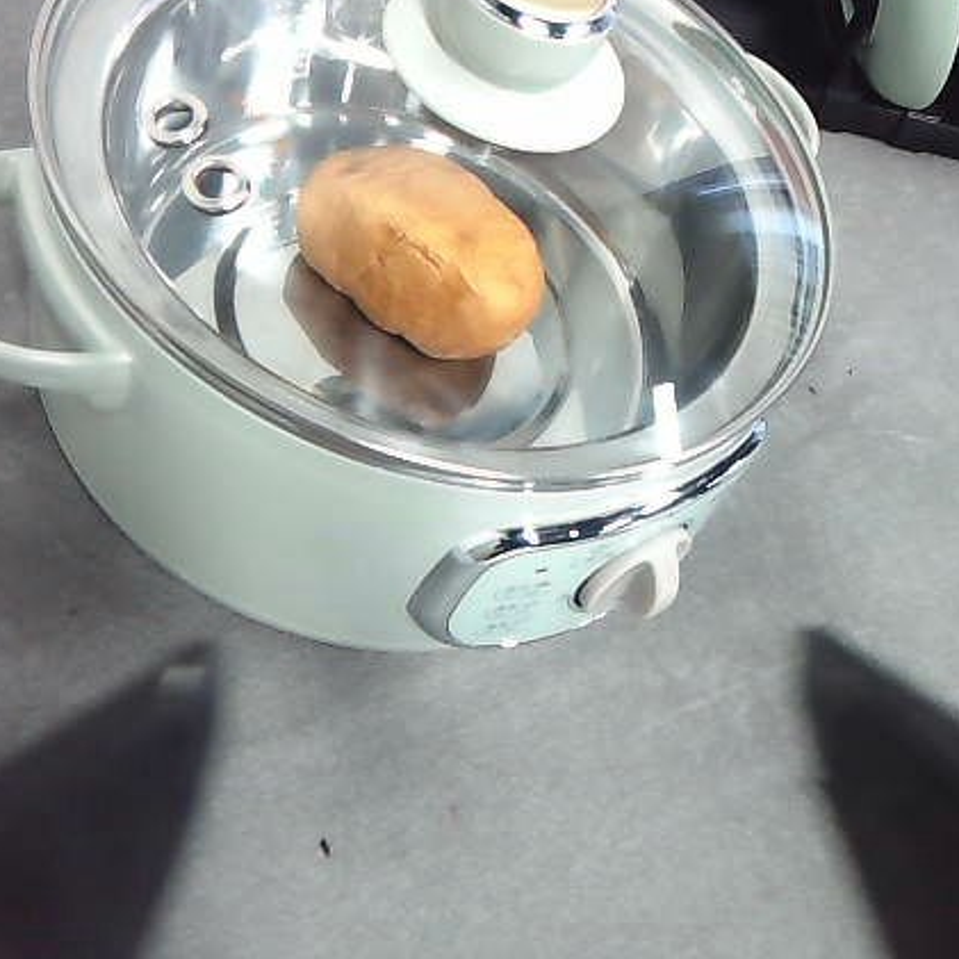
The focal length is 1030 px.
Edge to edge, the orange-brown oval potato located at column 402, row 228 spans 6.1 centimeters.
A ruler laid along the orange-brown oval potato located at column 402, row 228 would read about 9.0 centimeters.
